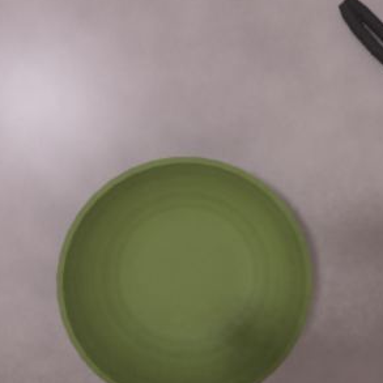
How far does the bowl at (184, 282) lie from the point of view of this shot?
27.8 centimeters
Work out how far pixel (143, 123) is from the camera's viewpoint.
27.8 centimeters
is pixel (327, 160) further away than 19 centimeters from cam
yes
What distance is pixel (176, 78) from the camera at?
27.7 centimeters
